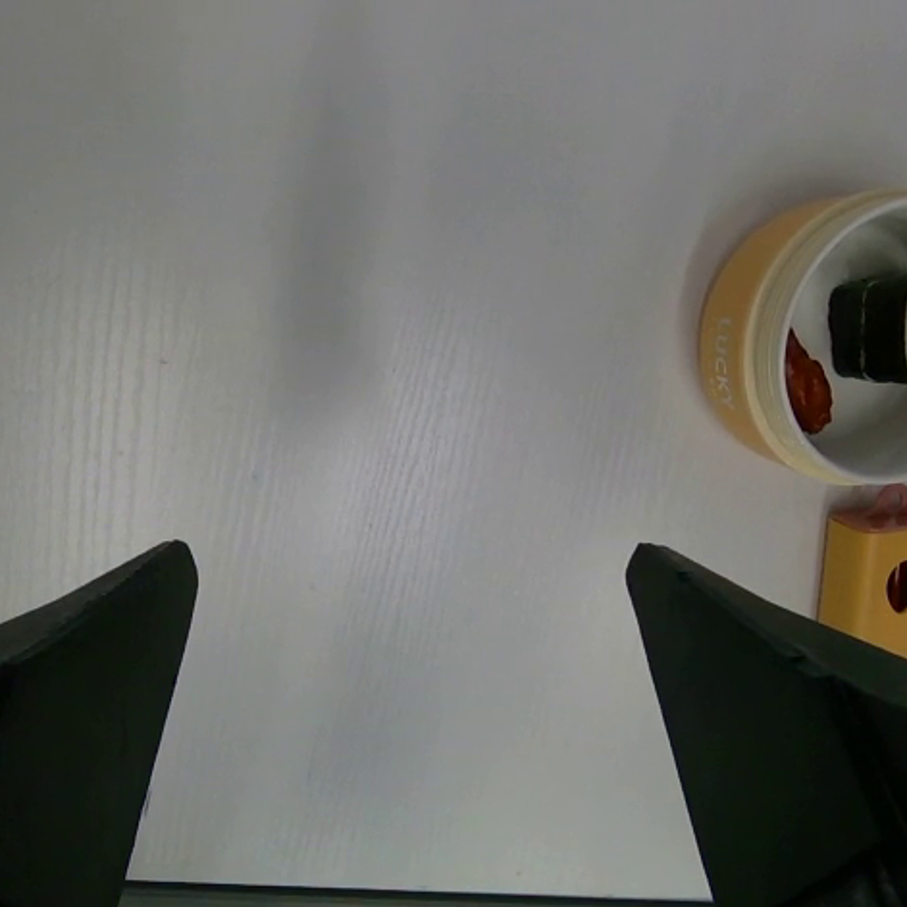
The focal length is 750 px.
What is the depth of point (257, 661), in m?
0.321
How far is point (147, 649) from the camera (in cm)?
12.3
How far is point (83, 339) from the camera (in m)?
0.277
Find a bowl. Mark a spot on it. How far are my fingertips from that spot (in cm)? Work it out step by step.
Where the fingertips would meet: at (416, 566), depth ≈ 14.9 cm
Bowl: at (892, 432), depth ≈ 32.0 cm
Forward = object depth − fingertip depth = 32.0 − 14.9 = 17.1 cm
Right of the fingertips ≈ 20.3 cm
Down from the fingertips ≈ -3.5 cm
Distance = √(forward² + right² + down²) = √(17.1² + 20.3² + (-3.5)²) = 26.8 cm
